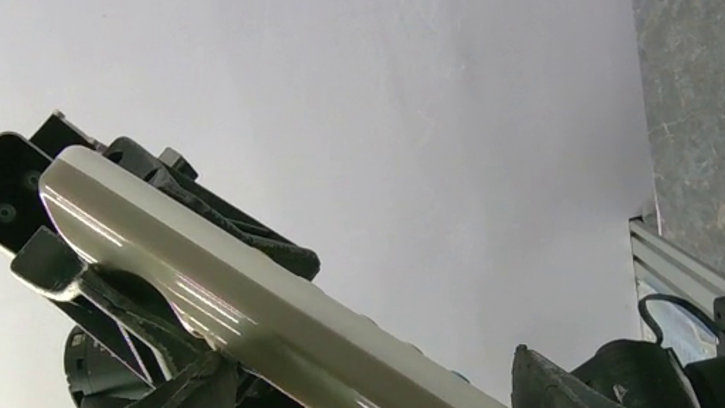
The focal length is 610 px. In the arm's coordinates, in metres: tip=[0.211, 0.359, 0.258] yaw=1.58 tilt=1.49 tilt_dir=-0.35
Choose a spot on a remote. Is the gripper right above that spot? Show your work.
Remote: pixel (281, 327)
Spot straight below the gripper: right of the image
Gap right in the image ≈ -0.024 m
Gap up in the image ≈ 0.016 m
Image right, in the arm's axes = (cos(yaw), sin(yaw)) = (cos(1.58), sin(1.58)) = (-0.009, 1.000)
Image up, in the arm's axes = (-sin(yaw), cos(yaw)) = (-1.000, -0.009)
Move = gap right * image right + gap up * image up = -0.024 * (-0.009, 1.000) + 0.016 * (-1.000, -0.009) = (-0.016, -0.024) m
Target = tip + move = (0.211, 0.359) + (-0.016, -0.024) = (0.195, 0.335) m
Length of the move = sqrt((-0.016)^2 + (-0.024)^2) = 0.029 m
Lined up (within 0.02 m)? 0.029 >= 0.02, so no
